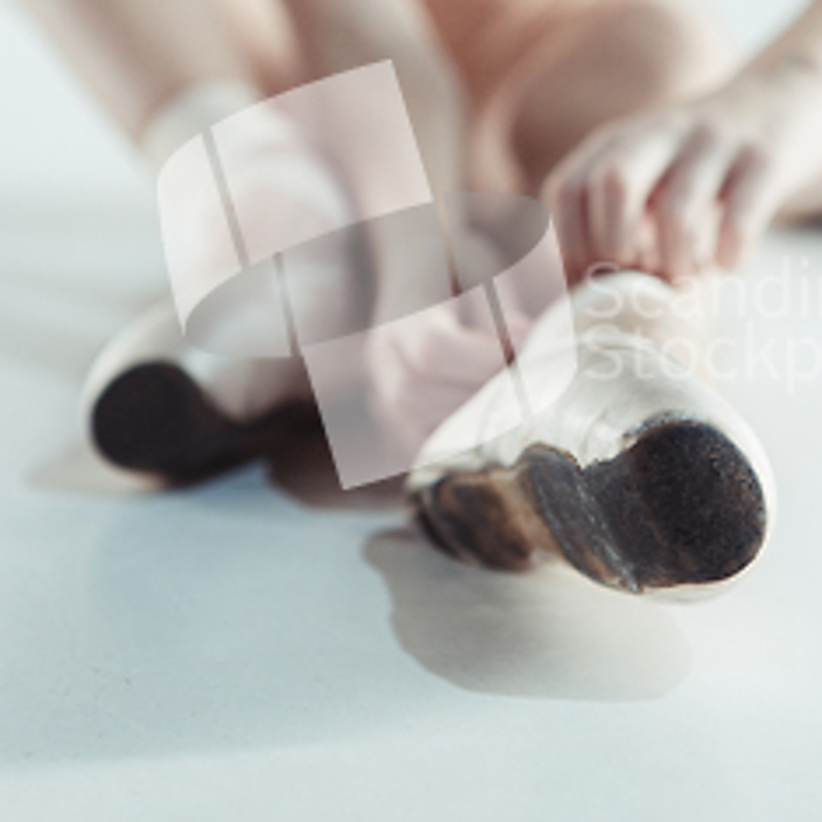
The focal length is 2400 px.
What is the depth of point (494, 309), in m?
0.83
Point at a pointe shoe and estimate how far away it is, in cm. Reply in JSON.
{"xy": [603, 477], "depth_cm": 69.3}
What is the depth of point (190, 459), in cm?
85.0
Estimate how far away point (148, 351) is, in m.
0.83
